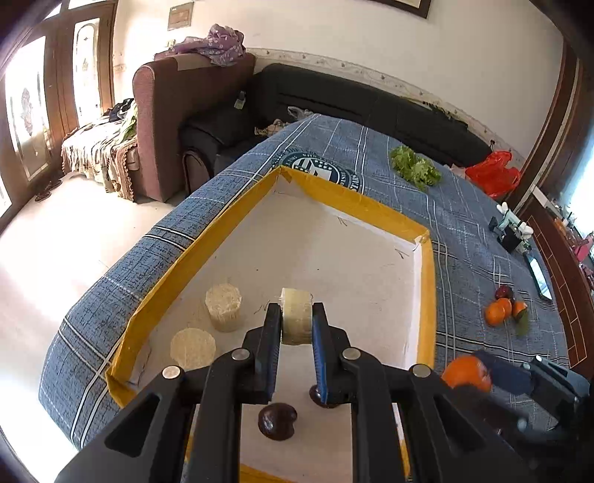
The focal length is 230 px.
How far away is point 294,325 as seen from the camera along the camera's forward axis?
0.361 feet

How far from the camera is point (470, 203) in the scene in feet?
1.566

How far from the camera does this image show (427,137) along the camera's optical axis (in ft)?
3.865

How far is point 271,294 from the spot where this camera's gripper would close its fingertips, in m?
0.088

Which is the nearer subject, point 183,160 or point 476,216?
point 476,216

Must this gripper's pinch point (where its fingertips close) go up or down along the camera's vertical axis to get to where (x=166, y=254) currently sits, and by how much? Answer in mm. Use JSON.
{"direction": "up", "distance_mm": 30}

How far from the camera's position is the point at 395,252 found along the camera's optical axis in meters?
0.289

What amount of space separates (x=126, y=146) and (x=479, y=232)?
5.606 feet

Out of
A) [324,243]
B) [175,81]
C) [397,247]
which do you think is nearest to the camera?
[324,243]

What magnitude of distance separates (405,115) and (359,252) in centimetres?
138.6

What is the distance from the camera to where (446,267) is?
29.4 cm

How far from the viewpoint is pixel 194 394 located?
6.2cm

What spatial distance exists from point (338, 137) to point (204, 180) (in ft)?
3.293

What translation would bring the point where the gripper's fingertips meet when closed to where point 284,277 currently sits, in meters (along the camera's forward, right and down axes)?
(0.101, -0.011, -0.007)

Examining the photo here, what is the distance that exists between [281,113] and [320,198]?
1.287 metres

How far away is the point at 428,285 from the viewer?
0.219 metres

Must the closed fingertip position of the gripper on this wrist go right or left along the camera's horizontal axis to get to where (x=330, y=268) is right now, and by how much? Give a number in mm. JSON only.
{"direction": "right", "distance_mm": 38}

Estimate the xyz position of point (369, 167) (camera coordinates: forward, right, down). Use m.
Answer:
(0.443, 0.156, -0.176)

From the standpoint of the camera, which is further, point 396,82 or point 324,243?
point 396,82

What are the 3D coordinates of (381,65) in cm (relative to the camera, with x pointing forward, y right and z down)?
(112.5, 60.2, -128.9)

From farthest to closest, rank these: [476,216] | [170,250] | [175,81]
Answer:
[175,81], [476,216], [170,250]

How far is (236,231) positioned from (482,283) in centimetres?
39.0

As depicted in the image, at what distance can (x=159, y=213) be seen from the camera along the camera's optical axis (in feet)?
4.142

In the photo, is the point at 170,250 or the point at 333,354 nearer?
the point at 333,354

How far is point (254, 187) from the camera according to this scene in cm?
25.7

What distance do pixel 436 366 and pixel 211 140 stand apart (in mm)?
1279

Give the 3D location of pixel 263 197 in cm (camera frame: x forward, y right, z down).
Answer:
(29.2, -4.2, -6.8)
